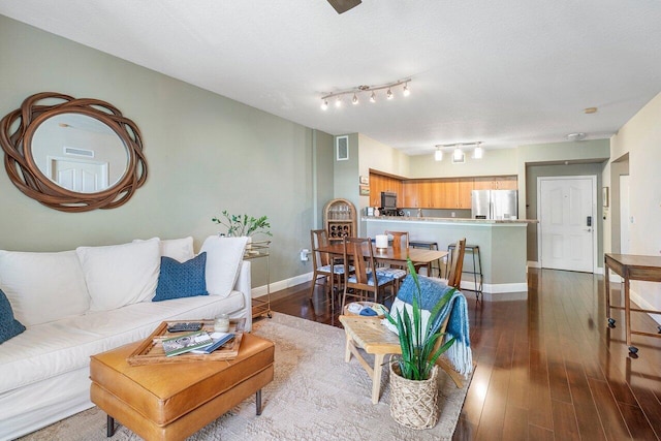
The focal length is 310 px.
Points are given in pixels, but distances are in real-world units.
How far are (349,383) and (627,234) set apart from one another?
5.76 metres

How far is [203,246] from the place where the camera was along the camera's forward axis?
3.20m

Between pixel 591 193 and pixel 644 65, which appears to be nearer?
pixel 644 65

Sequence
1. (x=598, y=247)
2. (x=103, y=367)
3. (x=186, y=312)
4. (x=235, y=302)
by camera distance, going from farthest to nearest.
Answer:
(x=598, y=247)
(x=235, y=302)
(x=186, y=312)
(x=103, y=367)

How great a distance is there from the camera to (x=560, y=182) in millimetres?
6414

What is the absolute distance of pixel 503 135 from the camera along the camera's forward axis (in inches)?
217

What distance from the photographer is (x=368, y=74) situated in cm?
315

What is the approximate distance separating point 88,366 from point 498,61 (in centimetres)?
390

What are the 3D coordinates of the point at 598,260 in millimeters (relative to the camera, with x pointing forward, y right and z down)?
(6051, 5213, 784)

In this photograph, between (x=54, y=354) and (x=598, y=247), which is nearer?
(x=54, y=354)

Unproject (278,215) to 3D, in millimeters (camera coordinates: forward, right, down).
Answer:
(4652, -780, -77)

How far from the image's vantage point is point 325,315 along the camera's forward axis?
360 centimetres

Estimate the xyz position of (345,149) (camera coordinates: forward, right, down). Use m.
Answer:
(5.65, 0.27, -1.29)

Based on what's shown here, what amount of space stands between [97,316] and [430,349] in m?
2.32

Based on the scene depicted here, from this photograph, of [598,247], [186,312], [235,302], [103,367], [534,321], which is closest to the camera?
[103,367]

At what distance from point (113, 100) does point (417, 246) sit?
173 inches

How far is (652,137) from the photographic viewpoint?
3.66 meters

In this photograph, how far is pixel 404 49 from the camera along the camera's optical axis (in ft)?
8.66

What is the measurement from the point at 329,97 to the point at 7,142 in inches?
115

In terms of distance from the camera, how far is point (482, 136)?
561cm

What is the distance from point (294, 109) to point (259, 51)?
161 centimetres

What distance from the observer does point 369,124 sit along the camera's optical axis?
16.2ft

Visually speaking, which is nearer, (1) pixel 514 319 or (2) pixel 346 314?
(2) pixel 346 314
